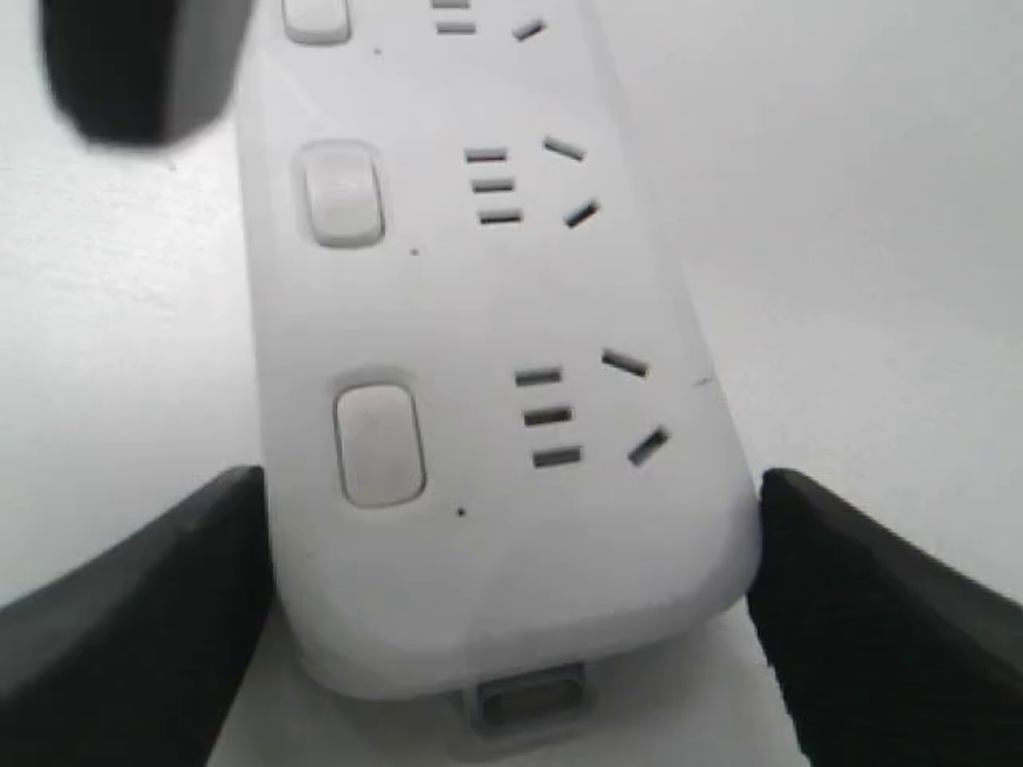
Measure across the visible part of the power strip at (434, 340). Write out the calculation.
True span ≈ 6.9 cm
Endpoints: (257, 356), (696, 317)
Apparent span = sqrt((696 - 257)^2 + (356 - 317)^2) = 441 px
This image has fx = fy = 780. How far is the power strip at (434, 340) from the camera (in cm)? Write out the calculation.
Distance = focal length * true span / apparent span = 780 * 6.9 / 441 = 12.2 cm
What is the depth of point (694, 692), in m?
0.133
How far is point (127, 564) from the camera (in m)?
0.086
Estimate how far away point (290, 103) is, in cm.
13.3
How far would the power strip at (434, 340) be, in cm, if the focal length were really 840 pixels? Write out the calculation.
Distance = focal length * true span / apparent span = 840 * 6.9 / 441 = 13.1 cm
